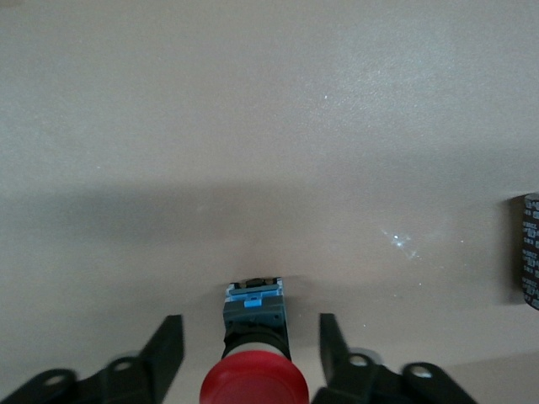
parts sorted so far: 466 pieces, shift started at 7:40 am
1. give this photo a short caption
gripper fingers around a push button
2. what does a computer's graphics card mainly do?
it renders the images that get shown on the screen.
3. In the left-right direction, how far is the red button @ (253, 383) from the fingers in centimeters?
Just about 0.4 centimetres to the right.
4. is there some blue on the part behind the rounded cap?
yes, there's blue plastic on the far end of it.
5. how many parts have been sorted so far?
466 pieces have been sorted so far.
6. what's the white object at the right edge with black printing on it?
it's black with white printing
